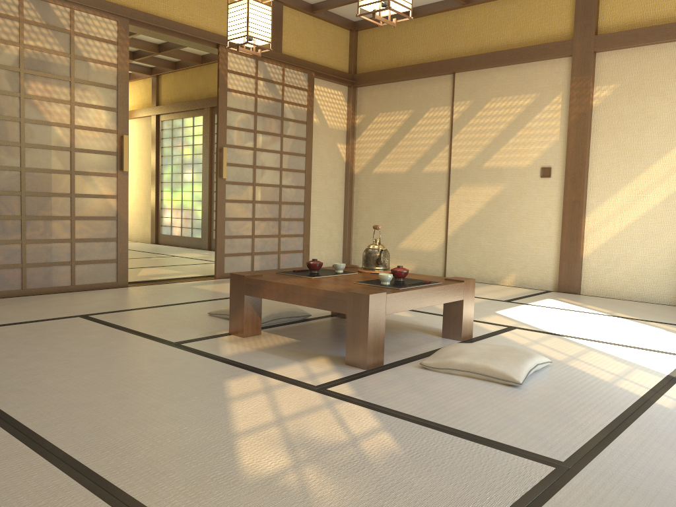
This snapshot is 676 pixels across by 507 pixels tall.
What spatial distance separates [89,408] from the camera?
2080 mm

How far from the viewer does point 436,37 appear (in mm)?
6441

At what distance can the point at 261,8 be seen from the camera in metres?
3.97

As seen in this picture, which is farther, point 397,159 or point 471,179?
point 397,159

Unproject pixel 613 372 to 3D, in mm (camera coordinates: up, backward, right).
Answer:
(-565, -2773, 1306)

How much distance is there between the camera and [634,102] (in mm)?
5161

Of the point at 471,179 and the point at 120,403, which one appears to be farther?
the point at 471,179

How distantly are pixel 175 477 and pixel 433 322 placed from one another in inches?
99.8

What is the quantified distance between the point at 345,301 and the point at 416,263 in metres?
4.11

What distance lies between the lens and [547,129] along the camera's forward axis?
5.68 metres

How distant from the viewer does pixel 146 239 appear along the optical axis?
10.5 m

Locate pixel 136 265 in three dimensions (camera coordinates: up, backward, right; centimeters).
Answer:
(-14, -670, -231)

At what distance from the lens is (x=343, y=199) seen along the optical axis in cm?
730

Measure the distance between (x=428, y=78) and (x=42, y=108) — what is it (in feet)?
13.1

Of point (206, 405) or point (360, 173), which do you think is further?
point (360, 173)

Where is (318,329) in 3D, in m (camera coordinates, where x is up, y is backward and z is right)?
(-0.46, -3.53, -0.12)

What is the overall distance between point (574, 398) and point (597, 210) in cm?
350

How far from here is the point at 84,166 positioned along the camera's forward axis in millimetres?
4718

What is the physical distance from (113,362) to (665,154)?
4685 mm

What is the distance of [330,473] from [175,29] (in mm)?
4723

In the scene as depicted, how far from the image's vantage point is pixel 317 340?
3.25 meters

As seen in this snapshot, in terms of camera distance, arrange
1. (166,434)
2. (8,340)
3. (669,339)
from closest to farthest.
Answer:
(166,434) < (8,340) < (669,339)

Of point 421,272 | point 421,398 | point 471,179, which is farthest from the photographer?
point 421,272
